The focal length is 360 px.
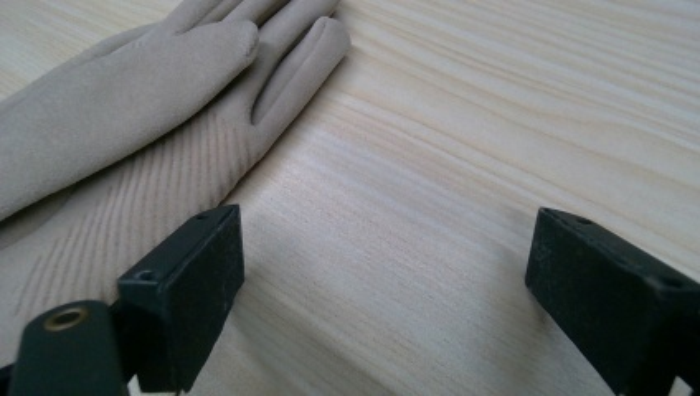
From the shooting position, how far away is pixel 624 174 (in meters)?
0.121

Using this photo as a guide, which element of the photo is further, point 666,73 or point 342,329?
point 666,73

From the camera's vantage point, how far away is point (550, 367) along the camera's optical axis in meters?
0.093

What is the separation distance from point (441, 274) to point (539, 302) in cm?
2.8

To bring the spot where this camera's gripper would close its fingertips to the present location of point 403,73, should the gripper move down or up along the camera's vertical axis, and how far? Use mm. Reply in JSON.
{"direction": "up", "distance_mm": 56}

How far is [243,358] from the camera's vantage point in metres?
0.095

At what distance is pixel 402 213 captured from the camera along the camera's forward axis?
0.375 feet

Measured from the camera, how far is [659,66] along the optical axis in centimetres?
14.4

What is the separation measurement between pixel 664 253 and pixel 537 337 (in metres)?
0.050

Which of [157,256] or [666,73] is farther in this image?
[666,73]

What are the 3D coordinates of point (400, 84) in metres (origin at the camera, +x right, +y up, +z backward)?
(0.020, 0.044, -0.140)

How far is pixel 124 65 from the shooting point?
0.118 metres

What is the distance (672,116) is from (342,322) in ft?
0.466

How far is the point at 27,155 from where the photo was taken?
0.336 ft

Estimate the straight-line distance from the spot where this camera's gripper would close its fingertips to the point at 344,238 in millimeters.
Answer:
12

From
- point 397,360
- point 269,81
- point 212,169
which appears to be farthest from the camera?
point 269,81

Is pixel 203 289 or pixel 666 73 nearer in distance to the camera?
pixel 203 289

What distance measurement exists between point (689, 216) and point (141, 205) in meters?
0.163

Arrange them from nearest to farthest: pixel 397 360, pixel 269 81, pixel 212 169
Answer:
pixel 397 360 → pixel 212 169 → pixel 269 81

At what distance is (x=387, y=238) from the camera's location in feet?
0.362

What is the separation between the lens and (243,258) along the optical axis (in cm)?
9.8

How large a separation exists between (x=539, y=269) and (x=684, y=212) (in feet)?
0.224

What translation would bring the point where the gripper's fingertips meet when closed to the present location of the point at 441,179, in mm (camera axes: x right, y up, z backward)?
(22, 13, -8)

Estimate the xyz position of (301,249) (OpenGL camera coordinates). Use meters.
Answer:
(-0.015, -0.016, -0.109)

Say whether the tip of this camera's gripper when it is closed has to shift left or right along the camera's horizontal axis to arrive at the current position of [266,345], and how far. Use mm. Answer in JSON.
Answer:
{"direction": "left", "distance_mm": 31}

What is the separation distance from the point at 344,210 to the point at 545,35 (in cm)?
12.0

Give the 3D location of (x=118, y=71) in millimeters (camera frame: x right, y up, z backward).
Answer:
(-76, 42, -117)
